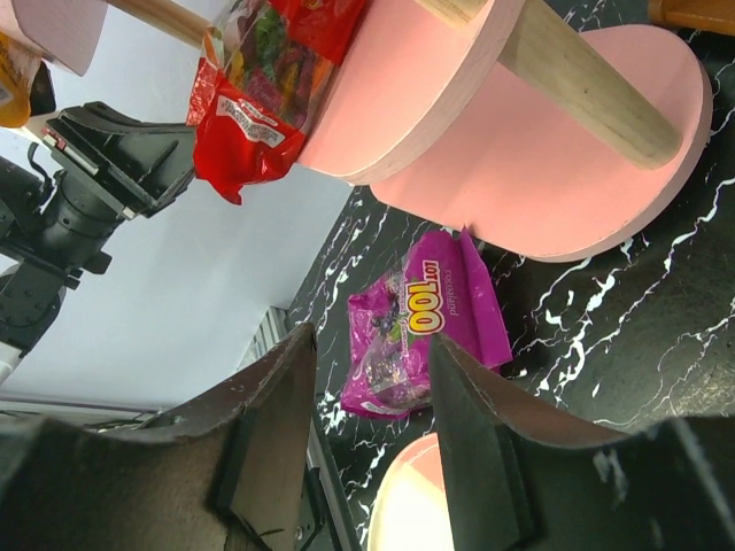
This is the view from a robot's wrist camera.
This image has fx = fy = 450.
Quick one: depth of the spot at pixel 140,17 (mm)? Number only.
427
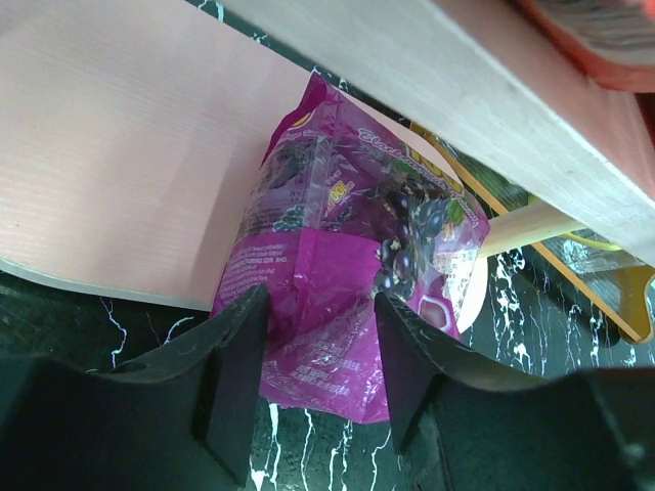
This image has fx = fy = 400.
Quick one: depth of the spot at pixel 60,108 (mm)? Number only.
174
